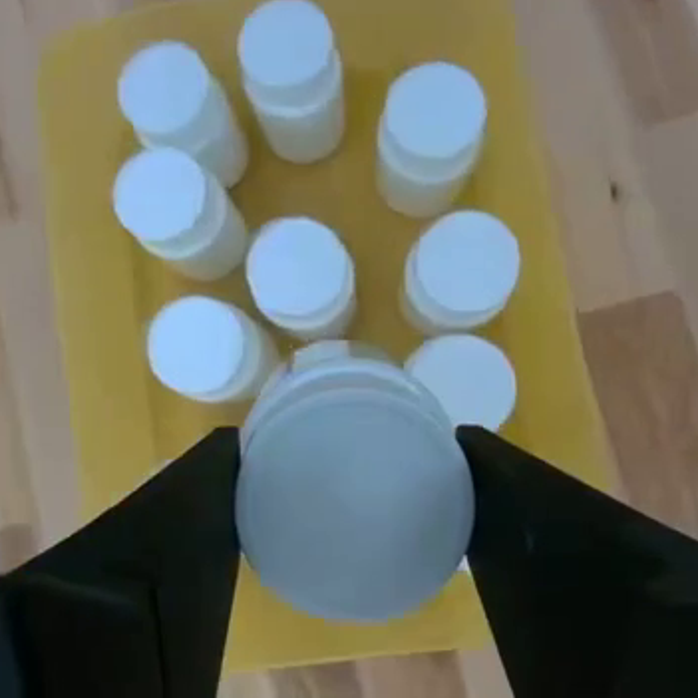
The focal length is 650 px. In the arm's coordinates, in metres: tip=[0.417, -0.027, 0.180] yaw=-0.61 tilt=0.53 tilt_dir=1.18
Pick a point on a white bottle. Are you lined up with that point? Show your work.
White bottle: at (352, 504)
Spot straight below the gripper: (356, 459)
Error right in the image ≈ 0.000 m
Error up in the image ≈ -0.007 m
Image right, in the arm's axes = (cos(yaw), sin(yaw)) = (cos(-0.61), sin(-0.61)) = (0.820, -0.573)
Image up, in the arm's axes = (-sin(yaw), cos(yaw)) = (0.573, 0.820)
Move = error right × image right + error up × image up = 0.000 × (0.820, -0.573) + (-0.007) × (0.573, 0.820) = (-0.004, -0.006) m
Target = tip + move = (0.417, -0.027) + (-0.004, -0.006) = (0.413, -0.033) m
Length of the move = √((-0.004)² + (-0.006)²) = 0.007 m
Lined up (within 0.02 m)? 0.007 < 0.02, so yes
